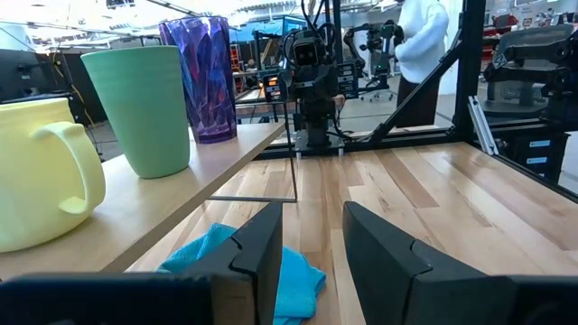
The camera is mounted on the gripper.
Which half of the photo would a careless crop have to discard to lose the yellow mug, left or right?
Answer:
left
Would a stick that only spans the distance from the camera to the purple tumbler be long enough to touch the yellow mug from the camera?
Answer:
yes
Would `dist(the yellow mug) > dist(the purple tumbler)` evaluate to true, with dist measured from the camera?
Answer:
no
If I flick the purple tumbler sideways toward whichever left-or-right border of the image is closest, does it go right or left?
Answer:
left
Scanning the photo from top to bottom, do you reach the yellow mug after the green cup?
Answer:
yes
